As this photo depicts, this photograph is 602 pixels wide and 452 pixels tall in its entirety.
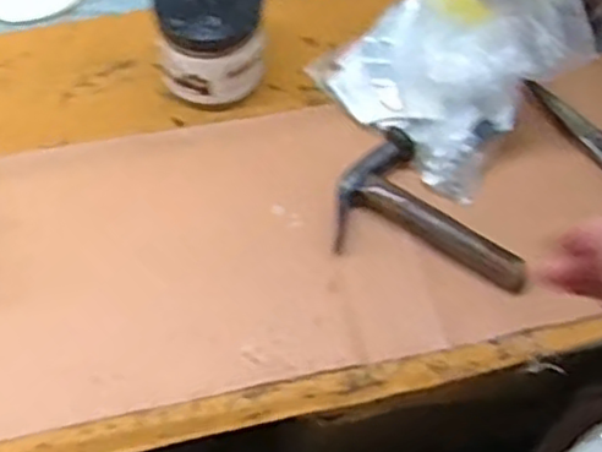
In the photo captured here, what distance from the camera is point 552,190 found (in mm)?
681

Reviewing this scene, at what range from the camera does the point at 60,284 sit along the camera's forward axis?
612 millimetres

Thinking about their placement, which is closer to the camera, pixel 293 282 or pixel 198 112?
pixel 293 282

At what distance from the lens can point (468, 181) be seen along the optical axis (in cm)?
67.3

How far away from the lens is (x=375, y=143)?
2.253ft

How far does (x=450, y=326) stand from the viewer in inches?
25.00

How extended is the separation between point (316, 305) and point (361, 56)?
230 millimetres

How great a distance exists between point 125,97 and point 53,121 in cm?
6.7

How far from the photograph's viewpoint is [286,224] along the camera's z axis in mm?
660

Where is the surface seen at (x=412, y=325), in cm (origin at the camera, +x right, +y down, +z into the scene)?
(8.2, 7.2, 63.3)

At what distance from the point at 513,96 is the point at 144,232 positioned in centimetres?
31.0

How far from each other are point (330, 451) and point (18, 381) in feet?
2.13

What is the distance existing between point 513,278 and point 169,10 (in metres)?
0.34

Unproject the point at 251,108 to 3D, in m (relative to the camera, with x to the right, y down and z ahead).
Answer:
(-0.045, -0.106, 0.734)

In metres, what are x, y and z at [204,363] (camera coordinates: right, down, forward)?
(-0.069, 0.096, 0.596)

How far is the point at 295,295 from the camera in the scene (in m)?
0.63

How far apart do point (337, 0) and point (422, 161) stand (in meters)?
0.21

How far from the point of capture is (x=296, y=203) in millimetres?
669

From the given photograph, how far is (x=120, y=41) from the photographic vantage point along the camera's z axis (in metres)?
0.73
